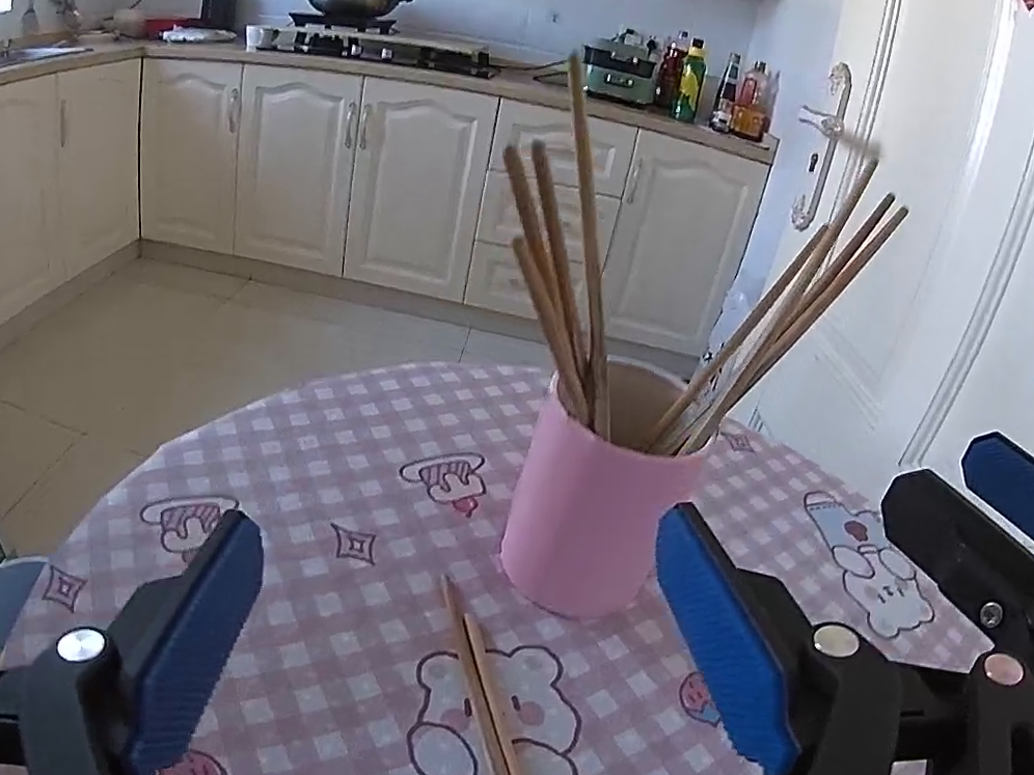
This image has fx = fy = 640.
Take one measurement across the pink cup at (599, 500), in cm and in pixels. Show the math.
Actual span ≈ 12.9 cm
Endpoints: (558, 613), (648, 367)
Span in pixels = √((648 - 558)² + (613 - 367)²) = 262 px
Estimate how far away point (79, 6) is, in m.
1.950
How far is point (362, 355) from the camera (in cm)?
180.3
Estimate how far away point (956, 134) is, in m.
0.496
